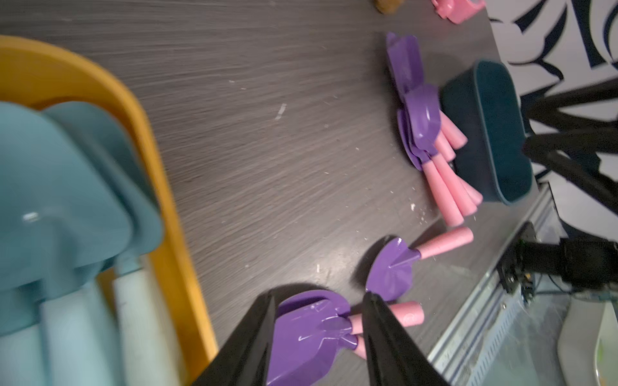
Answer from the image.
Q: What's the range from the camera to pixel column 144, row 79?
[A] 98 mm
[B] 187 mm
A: [B]
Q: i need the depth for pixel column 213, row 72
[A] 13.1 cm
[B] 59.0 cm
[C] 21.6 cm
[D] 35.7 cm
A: [C]
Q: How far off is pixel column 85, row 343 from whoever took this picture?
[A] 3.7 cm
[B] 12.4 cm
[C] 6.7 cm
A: [B]
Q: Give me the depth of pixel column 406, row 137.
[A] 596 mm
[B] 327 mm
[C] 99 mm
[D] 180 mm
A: [B]
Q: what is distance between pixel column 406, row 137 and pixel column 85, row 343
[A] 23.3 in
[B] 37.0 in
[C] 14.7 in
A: [C]
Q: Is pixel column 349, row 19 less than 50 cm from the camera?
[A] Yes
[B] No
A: [A]
